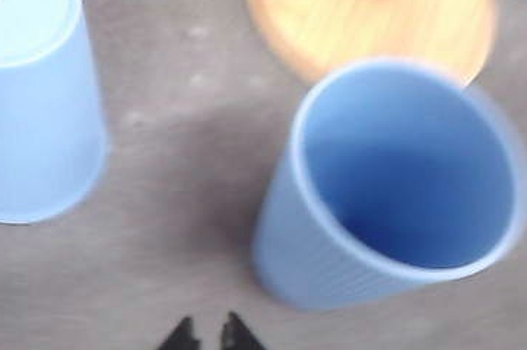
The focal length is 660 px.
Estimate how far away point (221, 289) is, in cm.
31.1
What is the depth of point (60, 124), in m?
0.259
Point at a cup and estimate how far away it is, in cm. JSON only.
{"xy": [400, 190], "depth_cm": 29.5}
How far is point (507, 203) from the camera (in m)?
0.232
